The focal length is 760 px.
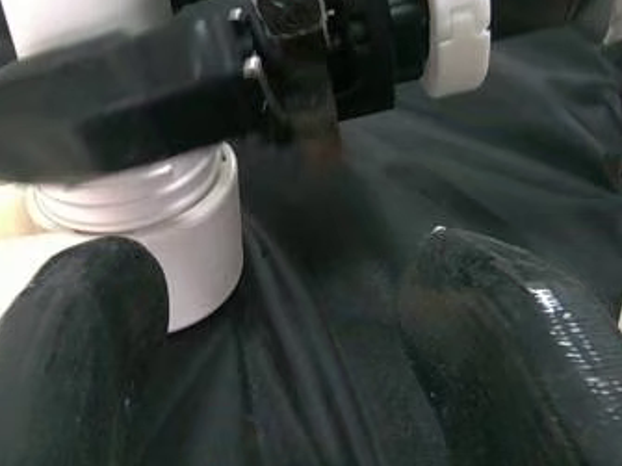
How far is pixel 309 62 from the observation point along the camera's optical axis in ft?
0.410

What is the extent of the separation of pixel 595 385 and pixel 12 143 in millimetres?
107

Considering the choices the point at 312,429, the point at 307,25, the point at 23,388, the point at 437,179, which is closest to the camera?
the point at 23,388

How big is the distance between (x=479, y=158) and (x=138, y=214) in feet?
0.415

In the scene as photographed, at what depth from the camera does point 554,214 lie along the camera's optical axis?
0.731 feet

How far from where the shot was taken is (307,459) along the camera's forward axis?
0.503ft

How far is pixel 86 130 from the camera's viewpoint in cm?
12.8

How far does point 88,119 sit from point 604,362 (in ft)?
0.300

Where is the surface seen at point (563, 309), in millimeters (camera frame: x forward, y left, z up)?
(73, -23, -7)

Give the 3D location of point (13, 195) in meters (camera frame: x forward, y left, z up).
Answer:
(0.170, 0.069, 0.009)

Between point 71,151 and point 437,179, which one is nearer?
point 71,151

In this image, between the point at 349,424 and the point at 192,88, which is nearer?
the point at 192,88

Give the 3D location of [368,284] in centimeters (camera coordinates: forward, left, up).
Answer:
(19.4, -1.4, -1.3)

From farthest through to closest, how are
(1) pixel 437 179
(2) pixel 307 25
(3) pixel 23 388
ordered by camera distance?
(1) pixel 437 179 → (2) pixel 307 25 → (3) pixel 23 388

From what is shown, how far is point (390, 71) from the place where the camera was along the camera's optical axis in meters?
0.136

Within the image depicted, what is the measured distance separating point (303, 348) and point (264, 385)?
0.047 ft

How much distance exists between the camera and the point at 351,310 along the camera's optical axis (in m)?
0.187

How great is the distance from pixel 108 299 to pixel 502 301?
39 millimetres

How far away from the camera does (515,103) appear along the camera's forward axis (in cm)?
25.6

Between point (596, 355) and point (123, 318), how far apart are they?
1.82 inches

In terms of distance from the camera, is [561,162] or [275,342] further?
[561,162]

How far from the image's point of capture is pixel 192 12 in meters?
0.127

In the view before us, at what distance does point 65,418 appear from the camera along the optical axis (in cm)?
6.1
